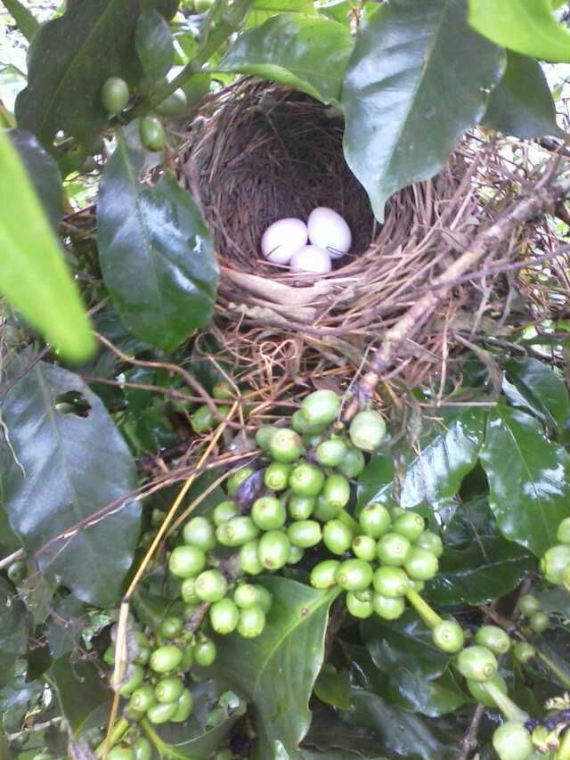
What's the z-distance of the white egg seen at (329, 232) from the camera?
45cm
